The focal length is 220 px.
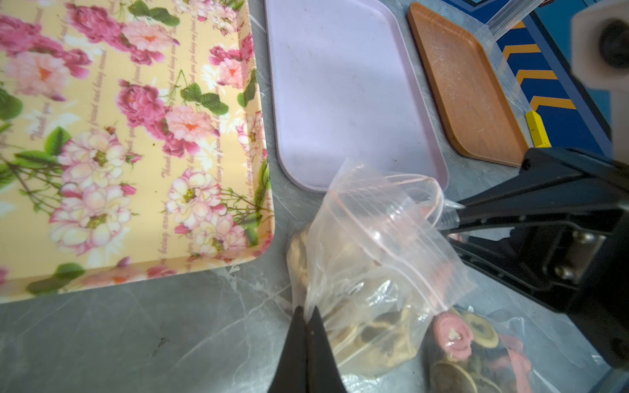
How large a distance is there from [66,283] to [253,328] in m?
0.102

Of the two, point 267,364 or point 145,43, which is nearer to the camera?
point 267,364

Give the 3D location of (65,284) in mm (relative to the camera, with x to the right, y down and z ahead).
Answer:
(-120, 43, 109)

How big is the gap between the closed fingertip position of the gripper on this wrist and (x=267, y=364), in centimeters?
8.0

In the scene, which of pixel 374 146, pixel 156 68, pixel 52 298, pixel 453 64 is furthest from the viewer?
pixel 453 64

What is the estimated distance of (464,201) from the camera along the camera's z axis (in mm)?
131

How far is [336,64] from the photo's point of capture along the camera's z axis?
273 mm

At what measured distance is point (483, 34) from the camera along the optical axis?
567mm

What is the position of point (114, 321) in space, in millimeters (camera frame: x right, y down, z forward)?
(-108, 67, 123)

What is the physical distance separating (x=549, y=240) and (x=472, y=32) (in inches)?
25.18

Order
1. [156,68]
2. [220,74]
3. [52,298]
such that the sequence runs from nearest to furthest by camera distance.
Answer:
[52,298] → [156,68] → [220,74]

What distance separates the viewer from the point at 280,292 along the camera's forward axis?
163 millimetres

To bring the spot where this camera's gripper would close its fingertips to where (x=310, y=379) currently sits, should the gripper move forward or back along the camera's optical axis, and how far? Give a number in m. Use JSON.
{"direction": "back", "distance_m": 0.034}

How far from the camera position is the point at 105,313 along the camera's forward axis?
0.122 m

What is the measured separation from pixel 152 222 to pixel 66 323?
0.196ft

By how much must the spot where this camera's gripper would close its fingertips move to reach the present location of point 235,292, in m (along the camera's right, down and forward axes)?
(-0.050, 0.014, 0.056)

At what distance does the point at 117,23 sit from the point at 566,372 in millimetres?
577

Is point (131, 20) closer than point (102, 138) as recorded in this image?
No

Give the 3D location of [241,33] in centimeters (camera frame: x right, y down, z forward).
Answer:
(-6.6, -15.0, 22.1)

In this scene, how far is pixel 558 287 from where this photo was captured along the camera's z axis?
11.6 centimetres

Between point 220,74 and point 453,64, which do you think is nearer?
point 220,74

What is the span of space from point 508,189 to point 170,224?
205mm

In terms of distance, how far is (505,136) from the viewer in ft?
1.323

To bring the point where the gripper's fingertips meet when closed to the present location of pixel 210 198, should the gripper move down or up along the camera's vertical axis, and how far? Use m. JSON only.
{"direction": "up", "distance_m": 0.047}

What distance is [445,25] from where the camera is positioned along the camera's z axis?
452 mm

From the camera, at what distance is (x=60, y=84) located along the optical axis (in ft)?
0.475

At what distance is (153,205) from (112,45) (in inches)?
4.90
